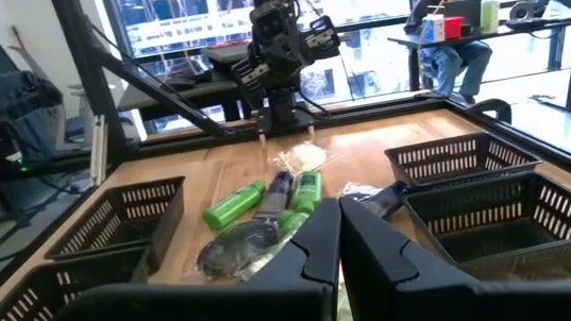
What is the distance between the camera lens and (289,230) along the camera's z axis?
0.396 metres

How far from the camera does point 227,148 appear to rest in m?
0.739

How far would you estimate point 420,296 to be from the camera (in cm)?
4.8

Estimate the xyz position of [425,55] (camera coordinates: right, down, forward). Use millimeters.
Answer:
(1158, -864, 2741)

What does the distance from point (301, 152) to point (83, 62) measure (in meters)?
0.459

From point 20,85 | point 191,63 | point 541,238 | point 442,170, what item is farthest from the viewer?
point 191,63

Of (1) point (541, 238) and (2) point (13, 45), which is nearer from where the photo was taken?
(1) point (541, 238)

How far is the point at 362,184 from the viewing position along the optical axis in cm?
50.3

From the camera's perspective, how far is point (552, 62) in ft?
11.215

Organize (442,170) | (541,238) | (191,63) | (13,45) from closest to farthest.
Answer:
(541,238) → (442,170) → (191,63) → (13,45)

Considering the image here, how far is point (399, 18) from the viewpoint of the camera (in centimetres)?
341.2

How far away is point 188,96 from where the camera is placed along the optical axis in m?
1.054

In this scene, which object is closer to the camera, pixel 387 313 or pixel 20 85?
pixel 387 313

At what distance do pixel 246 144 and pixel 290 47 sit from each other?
267 millimetres

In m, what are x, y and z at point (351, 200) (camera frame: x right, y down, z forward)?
(0.020, 0.012, 0.103)

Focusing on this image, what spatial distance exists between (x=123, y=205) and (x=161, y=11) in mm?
3475

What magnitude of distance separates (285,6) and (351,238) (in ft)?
1.871

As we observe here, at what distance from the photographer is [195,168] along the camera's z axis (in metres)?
0.667

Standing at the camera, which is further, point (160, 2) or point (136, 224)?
point (160, 2)

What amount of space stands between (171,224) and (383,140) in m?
0.397

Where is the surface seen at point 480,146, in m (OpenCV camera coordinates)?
(0.275, -0.020, 0.467)

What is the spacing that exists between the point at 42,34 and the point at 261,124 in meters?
3.512

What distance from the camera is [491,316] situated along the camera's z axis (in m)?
0.034
